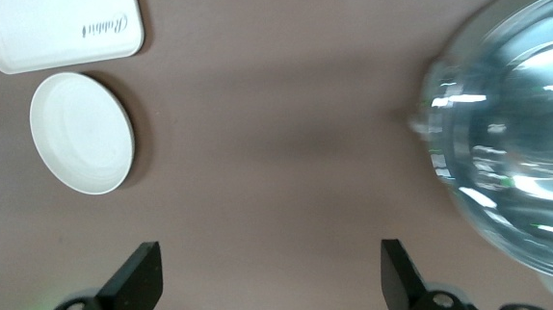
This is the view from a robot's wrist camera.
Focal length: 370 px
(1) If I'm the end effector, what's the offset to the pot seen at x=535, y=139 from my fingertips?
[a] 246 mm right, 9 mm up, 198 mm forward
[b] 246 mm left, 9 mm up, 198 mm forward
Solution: a
